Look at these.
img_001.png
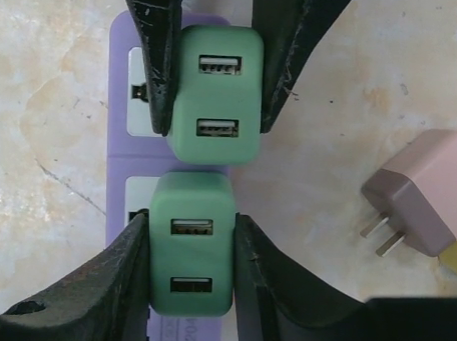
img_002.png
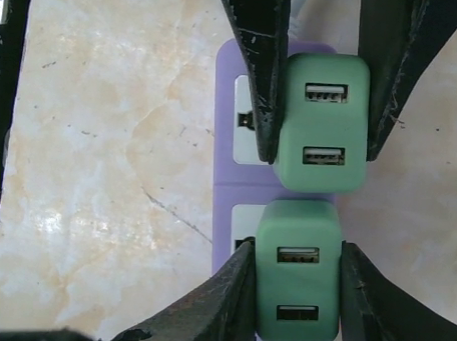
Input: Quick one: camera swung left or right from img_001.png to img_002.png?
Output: Left
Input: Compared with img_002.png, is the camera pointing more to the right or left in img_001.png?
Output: Right
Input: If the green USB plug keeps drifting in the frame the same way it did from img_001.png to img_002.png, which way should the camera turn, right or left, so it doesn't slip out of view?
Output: Right
